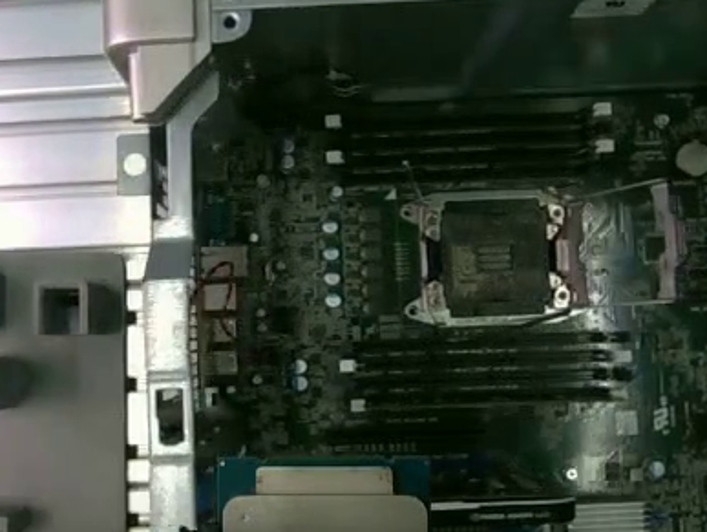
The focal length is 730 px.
[request] Let me know the depth of the surface at (379, 103).
[reply] 0.42 meters.
[request] Check: the surface at (678, 203) nearer than 0.82 meters to camera? Return a boolean.
[reply] True
[request] What is the true 3D distance from the surface at (253, 362) to the surface at (379, 103)?
[reply] 0.17 meters.
